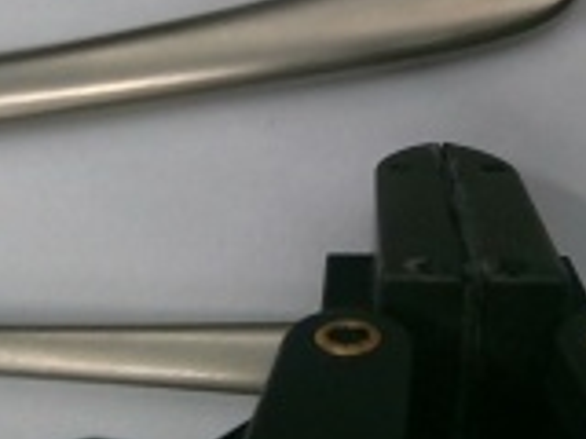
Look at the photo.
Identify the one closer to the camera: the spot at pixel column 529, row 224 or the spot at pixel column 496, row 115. spot at pixel column 529, row 224
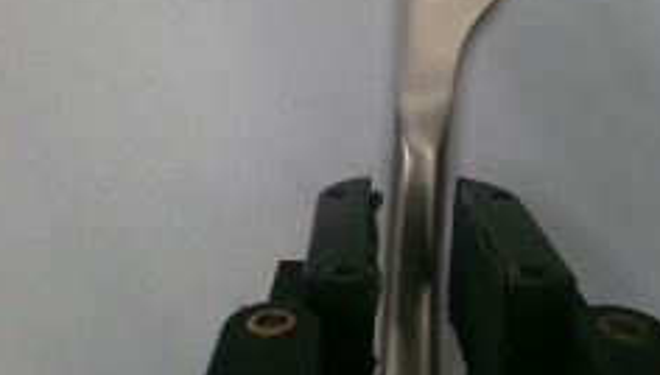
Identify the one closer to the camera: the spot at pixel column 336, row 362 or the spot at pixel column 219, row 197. spot at pixel column 336, row 362
